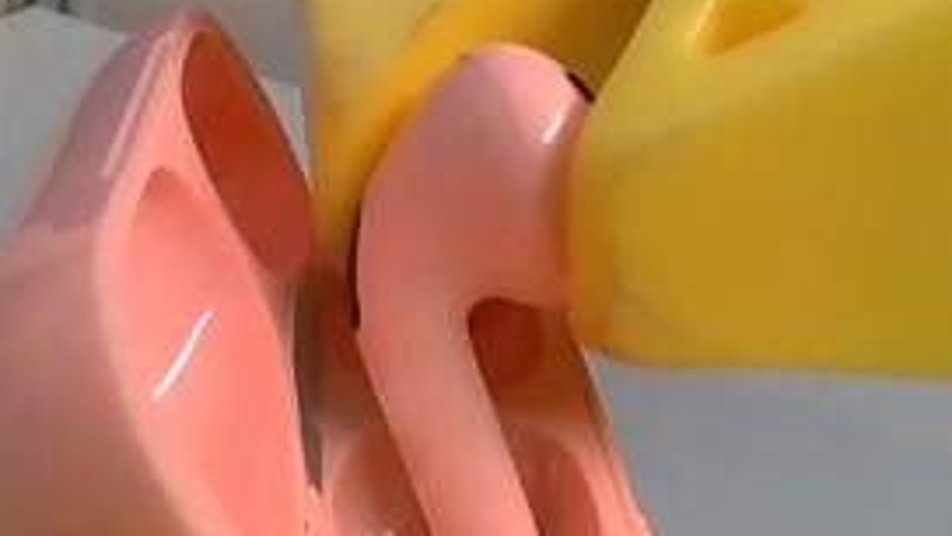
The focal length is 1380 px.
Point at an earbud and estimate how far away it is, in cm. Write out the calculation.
Position in the image: (463, 204)
Edges: (430, 529), (481, 52)
Span in pixels = sqrt((481 - 430)^2 + (529 - 52)^2) = 480 px
True span: about 2.8 cm
Depth = focal length * true span / span in pixels = 1380 * 2.8 / 480 = 8.0 cm
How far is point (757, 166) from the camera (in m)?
0.075
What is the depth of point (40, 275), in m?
0.063
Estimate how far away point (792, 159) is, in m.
0.075
